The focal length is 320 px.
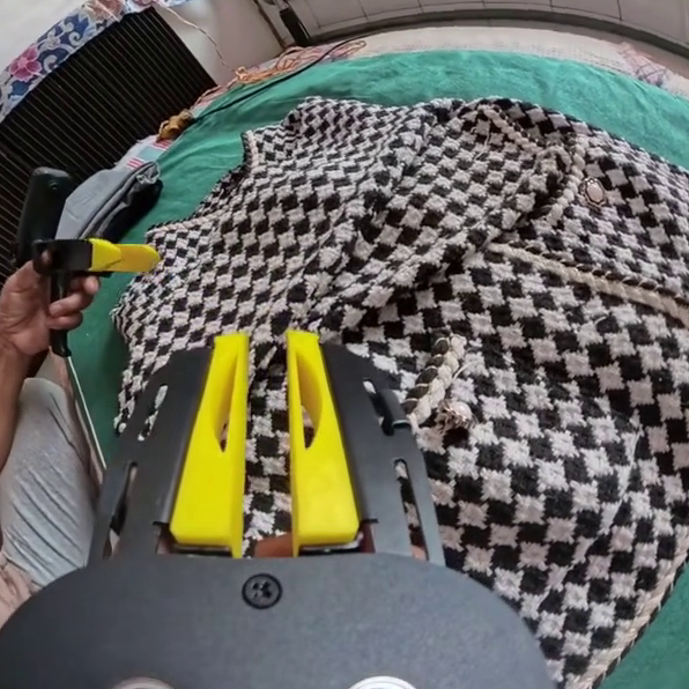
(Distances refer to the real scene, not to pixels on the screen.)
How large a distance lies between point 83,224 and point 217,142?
0.423m

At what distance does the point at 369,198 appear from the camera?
0.312m

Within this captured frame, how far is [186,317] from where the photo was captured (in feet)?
1.120

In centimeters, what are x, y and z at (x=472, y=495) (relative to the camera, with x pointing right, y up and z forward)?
(8.8, -9.7, 19.5)

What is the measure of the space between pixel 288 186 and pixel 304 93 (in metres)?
0.448

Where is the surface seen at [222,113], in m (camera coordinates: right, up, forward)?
(-0.331, 0.708, 0.780)

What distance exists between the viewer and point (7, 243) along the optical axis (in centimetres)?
70.8

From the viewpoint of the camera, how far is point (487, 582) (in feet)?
0.577

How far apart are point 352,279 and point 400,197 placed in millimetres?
105

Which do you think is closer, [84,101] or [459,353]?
[459,353]

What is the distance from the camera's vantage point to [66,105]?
2.213ft

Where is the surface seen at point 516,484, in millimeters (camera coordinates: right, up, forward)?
(114, -87, 186)

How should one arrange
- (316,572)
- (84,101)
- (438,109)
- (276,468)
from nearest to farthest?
(316,572) → (276,468) → (438,109) → (84,101)

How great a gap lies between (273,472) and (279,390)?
0.231 ft

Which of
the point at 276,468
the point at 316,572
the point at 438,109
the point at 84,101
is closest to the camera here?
the point at 316,572

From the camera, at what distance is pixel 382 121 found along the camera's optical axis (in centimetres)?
36.9

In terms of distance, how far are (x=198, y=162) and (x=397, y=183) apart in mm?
632

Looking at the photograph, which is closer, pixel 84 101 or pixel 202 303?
pixel 202 303

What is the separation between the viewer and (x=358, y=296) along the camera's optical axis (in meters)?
0.288

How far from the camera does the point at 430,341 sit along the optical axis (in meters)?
0.279

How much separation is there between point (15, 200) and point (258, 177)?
1.102 metres

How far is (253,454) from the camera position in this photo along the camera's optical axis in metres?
0.251

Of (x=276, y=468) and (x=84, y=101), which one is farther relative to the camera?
(x=84, y=101)
